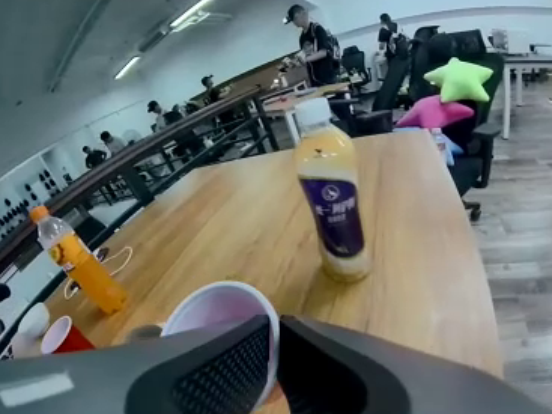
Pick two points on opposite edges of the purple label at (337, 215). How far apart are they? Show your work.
Actual span ≈ 4.7 cm
Edge pixels: (314, 219), (359, 212)
Span in the image = √((359 - 314)² + (219 - 212)²) = 46 px
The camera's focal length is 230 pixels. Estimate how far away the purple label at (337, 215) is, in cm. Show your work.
Depth = focal length × actual span / span in the image = 230 × 4.7 / 46 = 23.5 cm
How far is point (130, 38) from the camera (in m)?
4.137
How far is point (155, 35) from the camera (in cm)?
406.6
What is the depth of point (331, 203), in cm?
21.8
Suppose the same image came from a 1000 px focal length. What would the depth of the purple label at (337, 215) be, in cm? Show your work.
Depth = focal length × actual span / span in the image = 1000 × 4.7 / 46 = 102.2 cm
